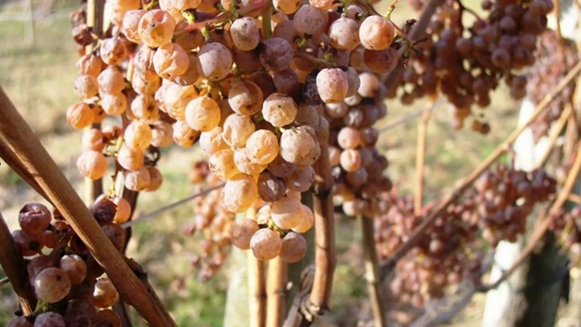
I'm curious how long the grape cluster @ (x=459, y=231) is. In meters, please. 0.150 meters
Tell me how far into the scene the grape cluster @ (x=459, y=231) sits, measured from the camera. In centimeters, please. 70.9 centimeters
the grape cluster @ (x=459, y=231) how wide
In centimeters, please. 9.4 centimeters
